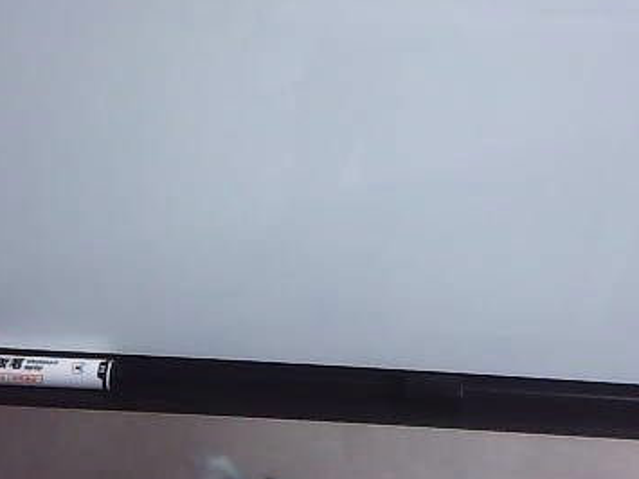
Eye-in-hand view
What's the 3D distance the black ledge @ (490, 397) to the surface at (382, 87)?
A. 276 millimeters B. 134 millimeters C. 94 millimeters D. 192 millimeters
-> D
which is nearer, the surface at (272, 382) or the surface at (382, 87)
A. the surface at (272, 382) B. the surface at (382, 87)
-> B
Estimate how far from the lens the surface at (449, 153) is.
A. 208 millimeters B. 391 millimeters C. 735 millimeters D. 1382 millimeters
-> B
how far away is the black ledge @ (490, 397) from the camera in this shot
A. 462 millimeters B. 1829 millimeters C. 3639 millimeters D. 920 millimeters
-> A
how far is it the surface at (310, 427) to the surface at (170, 94)
A. 99 millimeters B. 293 millimeters C. 204 millimeters D. 142 millimeters
-> C
The surface at (449, 153) to the surface at (342, 53), how far?
A. 34 millimeters B. 72 millimeters
-> B
Camera distance of the surface at (342, 53)?
A. 549 millimeters B. 367 millimeters
-> B
How far off is the surface at (170, 94) from whoever took this picture?
A. 538 millimeters B. 269 millimeters C. 190 millimeters D. 380 millimeters
-> D
